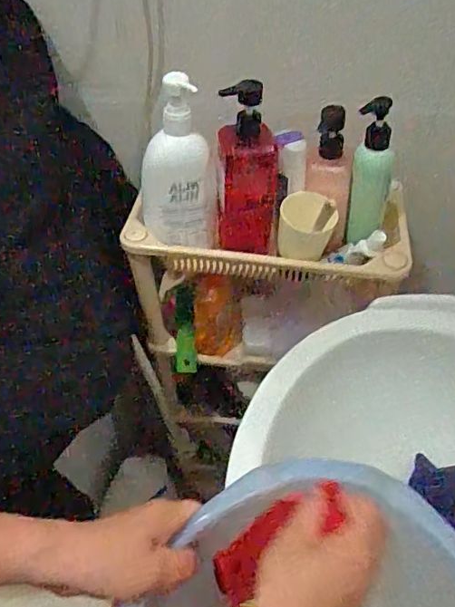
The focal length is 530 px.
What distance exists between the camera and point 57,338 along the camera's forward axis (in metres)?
0.88

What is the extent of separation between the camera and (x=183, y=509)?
1.337 feet

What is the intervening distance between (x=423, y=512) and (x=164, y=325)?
21.85 inches

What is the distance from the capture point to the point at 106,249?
880 mm

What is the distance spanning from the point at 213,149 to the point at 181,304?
0.916 ft

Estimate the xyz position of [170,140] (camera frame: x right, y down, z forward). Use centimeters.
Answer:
(-7.1, -20.5, 66.6)

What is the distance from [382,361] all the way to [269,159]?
0.972 ft

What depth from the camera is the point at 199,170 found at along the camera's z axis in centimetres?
69.2

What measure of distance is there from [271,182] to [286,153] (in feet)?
0.14

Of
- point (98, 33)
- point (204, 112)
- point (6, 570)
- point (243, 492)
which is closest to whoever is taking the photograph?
point (6, 570)

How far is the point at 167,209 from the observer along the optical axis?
0.70 metres

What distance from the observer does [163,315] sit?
2.857ft

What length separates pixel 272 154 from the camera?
0.67 meters

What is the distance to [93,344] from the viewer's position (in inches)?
35.32

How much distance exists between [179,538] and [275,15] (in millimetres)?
701

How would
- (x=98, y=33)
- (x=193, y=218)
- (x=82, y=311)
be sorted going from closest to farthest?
1. (x=193, y=218)
2. (x=98, y=33)
3. (x=82, y=311)

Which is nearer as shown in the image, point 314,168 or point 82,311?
point 314,168

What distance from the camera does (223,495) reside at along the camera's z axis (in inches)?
16.65

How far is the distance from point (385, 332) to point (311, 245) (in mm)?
153

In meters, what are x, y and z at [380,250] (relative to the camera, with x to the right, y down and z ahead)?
(0.203, -0.070, 0.698)

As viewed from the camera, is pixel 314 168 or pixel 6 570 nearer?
pixel 6 570

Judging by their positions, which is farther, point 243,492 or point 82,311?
point 82,311

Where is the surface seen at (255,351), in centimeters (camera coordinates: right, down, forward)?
(4.6, 8.1, 87.4)
